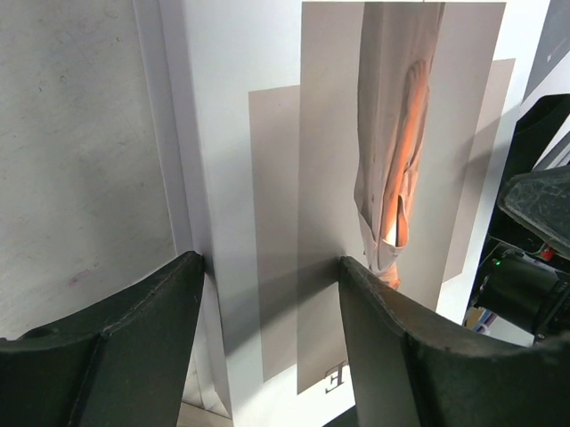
In terms of depth, which comes first from the camera: pixel column 339, row 385 or pixel column 376, row 61?
(A) pixel column 376, row 61
(B) pixel column 339, row 385
Answer:
A
Does pixel column 347, row 28 lie beyond 20 cm of the camera?
(A) Yes
(B) No
Answer:
B
how much further is pixel column 250, row 343 than pixel column 89, row 338 from the cam
(A) 16.6 cm
(B) 7.6 cm
(C) 11.2 cm
Answer:
B
How far back from the lens is pixel column 511, row 227?
(A) 44.4 cm
(B) 82.2 cm
(C) 24.0 cm
(D) 152.1 cm
Answer:
C
Based on this photo, what's the distance between pixel column 250, row 343 and pixel column 89, row 338?
(A) 8.3 cm
(B) 17.9 cm
Answer:
A
